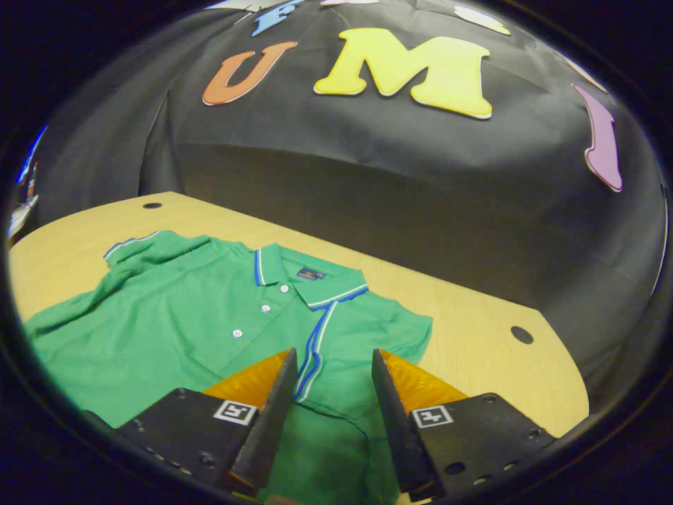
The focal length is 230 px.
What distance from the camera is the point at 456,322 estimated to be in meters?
0.28

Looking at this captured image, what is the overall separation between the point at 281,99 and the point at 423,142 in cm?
32.0

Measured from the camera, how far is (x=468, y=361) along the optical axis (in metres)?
0.20

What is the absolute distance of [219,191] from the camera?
1.623 ft

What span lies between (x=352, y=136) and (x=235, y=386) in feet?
1.38

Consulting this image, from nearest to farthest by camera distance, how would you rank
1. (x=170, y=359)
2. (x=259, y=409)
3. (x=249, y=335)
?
(x=259, y=409) < (x=170, y=359) < (x=249, y=335)

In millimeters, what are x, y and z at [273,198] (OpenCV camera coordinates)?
(-134, -130, 454)

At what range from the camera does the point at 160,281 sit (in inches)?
7.92

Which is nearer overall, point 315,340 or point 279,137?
point 315,340

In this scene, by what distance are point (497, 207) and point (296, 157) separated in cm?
38.9

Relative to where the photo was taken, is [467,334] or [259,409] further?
[467,334]

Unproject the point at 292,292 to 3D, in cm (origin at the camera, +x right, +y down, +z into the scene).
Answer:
(-5.2, 5.4, 25.6)

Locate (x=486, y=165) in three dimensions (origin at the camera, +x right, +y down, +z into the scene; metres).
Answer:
(0.253, -0.169, 0.288)

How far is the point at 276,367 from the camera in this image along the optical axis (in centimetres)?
11.7

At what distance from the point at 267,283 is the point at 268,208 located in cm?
27.1

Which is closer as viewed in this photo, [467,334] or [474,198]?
[467,334]

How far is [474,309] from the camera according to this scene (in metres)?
0.32

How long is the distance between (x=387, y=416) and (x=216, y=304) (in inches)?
7.57

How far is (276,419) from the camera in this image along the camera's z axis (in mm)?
75

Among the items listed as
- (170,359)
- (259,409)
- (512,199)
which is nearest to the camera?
(259,409)

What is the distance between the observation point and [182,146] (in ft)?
1.60

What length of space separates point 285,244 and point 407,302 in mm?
246

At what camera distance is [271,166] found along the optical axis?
42.0 cm
